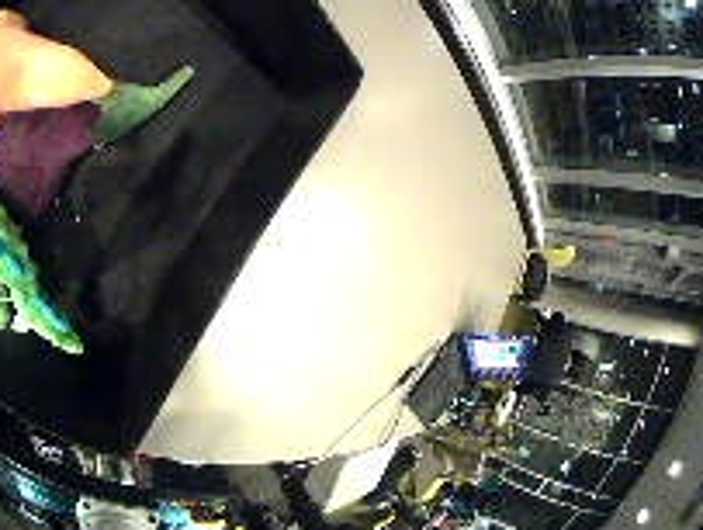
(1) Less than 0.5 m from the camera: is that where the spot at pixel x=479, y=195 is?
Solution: no
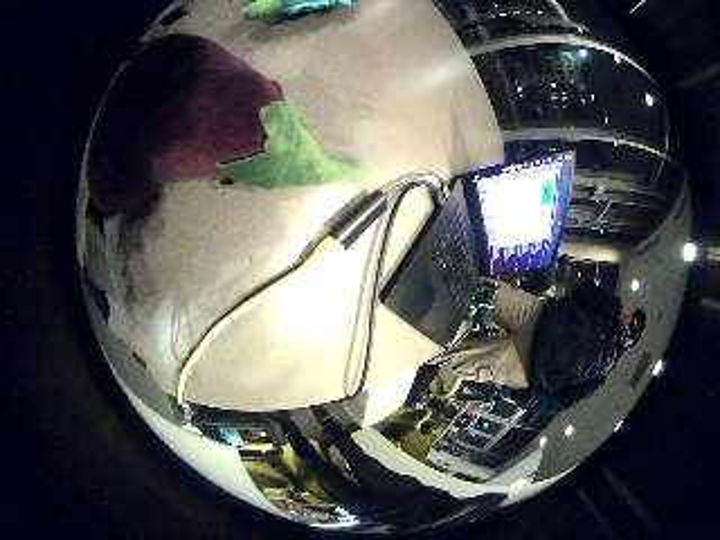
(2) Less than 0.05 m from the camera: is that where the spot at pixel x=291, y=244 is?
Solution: no
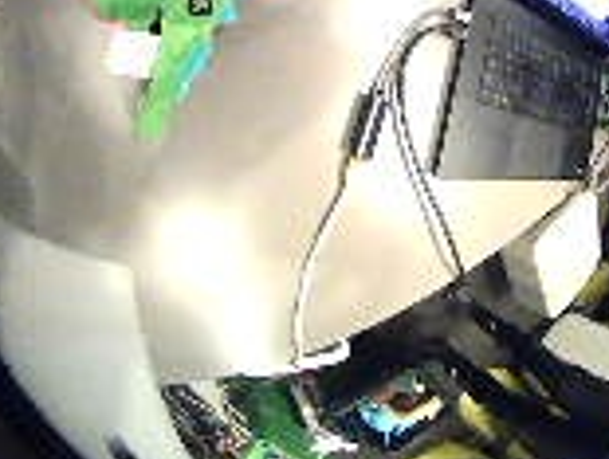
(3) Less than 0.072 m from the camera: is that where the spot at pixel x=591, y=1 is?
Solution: no
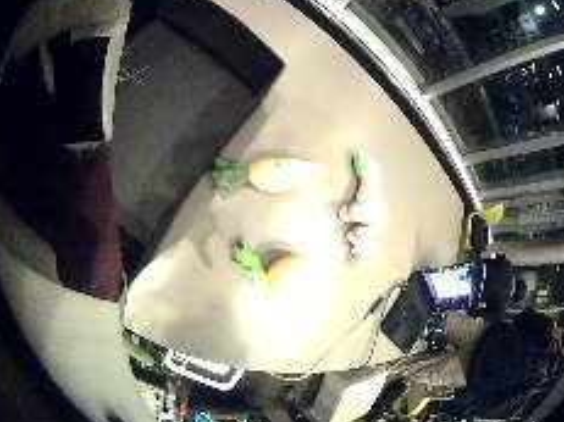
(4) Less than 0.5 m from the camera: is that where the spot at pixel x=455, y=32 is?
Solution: no
